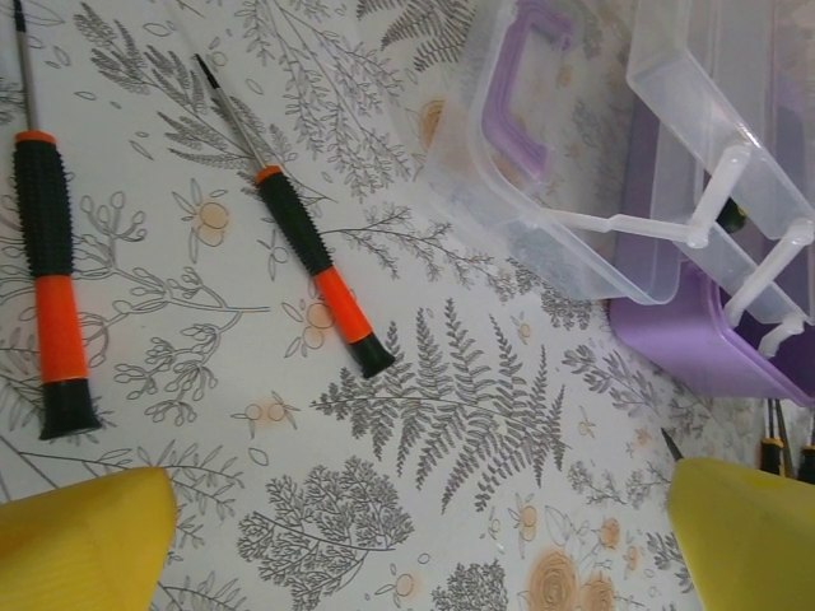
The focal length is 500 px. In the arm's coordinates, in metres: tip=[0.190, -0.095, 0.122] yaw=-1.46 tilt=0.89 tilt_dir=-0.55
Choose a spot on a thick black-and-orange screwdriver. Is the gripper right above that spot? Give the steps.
Thick black-and-orange screwdriver: pixel (43, 204)
Going straight down, the gripper lands at: (238, 452)
Error right in the picture ≈ -0.067 m
Error up in the picture ≈ 0.077 m
Picture right, in the arm's axes = (cos(yaw), sin(yaw)) = (cos(-1.46), sin(-1.46)) = (0.111, -0.994)
Picture up, in the arm's axes = (-sin(yaw), cos(yaw)) = (0.994, 0.111)
Move = error right * picture right + error up * picture up = -0.067 * (0.111, -0.994) + 0.077 * (0.994, 0.111) = (0.069, 0.075) m
New position = tip + move = (0.190, -0.095) + (0.069, 0.075) = (0.259, -0.020) m
Distance to move = sqrt(0.069^2 + 0.075^2) = 0.102 m
Lined up (within 0.02 m)? 0.102 >= 0.02, so no
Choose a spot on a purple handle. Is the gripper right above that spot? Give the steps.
Purple handle: pixel (527, 149)
Going straight down, the gripper lands at: (238, 452)
Error right in the picture ≈ 0.154 m
Error up in the picture ≈ 0.163 m
Picture right, in the arm's axes = (cos(yaw), sin(yaw)) = (cos(-1.46), sin(-1.46)) = (0.111, -0.994)
Picture up, in the arm's axes = (-sin(yaw), cos(yaw)) = (0.994, 0.111)
Move = error right * picture right + error up * picture up = 0.154 * (0.111, -0.994) + 0.163 * (0.994, 0.111) = (0.179, -0.135) m
New position = tip + move = (0.190, -0.095) + (0.179, -0.135) = (0.369, -0.230) m
Distance to move = sqrt(0.179^2 + (-0.135)^2) = 0.224 m
Lined up (within 0.02 m)? 0.224 >= 0.02, so no
